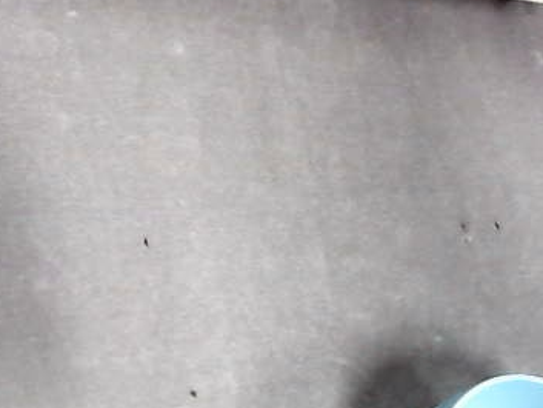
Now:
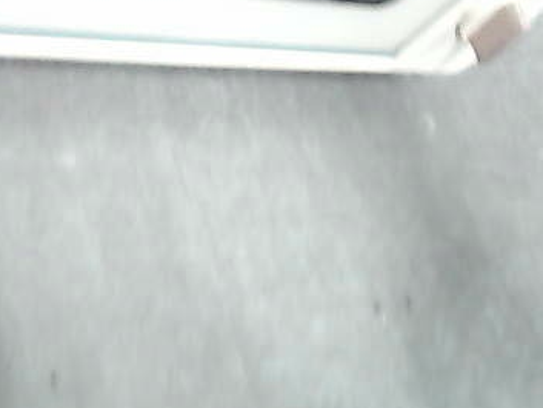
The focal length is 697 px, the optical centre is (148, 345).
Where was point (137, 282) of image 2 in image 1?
[231, 168]
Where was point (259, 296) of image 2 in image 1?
[347, 198]
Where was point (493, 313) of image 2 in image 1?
out of view
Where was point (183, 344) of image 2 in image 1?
[269, 230]
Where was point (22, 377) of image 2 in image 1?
[118, 237]
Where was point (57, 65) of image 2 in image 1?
out of view
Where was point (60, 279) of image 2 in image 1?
[161, 155]
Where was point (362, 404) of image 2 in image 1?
[438, 313]
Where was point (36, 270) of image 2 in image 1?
[139, 144]
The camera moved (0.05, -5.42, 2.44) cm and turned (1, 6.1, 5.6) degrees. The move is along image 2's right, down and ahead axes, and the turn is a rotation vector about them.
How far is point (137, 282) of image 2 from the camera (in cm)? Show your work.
Match in image 1: (231, 168)
Lens distortion: small
Corrected for the turn = (231, 168) rotated by (-1, -6.1, -5.6) degrees = (139, 178)
Disparity in y = 178 - 282 = -104 px
Pixels from centre = 178 - 345 = -167 px
Depth = (focal length × move down - pixels from centre × move ahead) / disparity = (697 × (-5.42) - (-167) × 2.44) / (-104) = (-3777.74 - (-407.48)) / (-104) = -3370.26 / (-104) = 32.4 cm
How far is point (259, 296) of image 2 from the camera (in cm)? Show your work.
Match in image 1: (347, 198)
Lens distortion: small
Corrected for the turn = (347, 198) rotated by (-1, -6.1, -5.6) degrees = (254, 199)
Disparity in y = 199 - 296 = -97 px
Pixels from centre = 199 - 345 = -146 px
Depth = (focal length × move down - pixels from centre × move ahead) / disparity = (697 × (-5.42) - (-146) × 2.44) / (-97) = (-3777.74 - (-356.24)) / (-97) = -3421.5 / (-97) = 35.3 cm
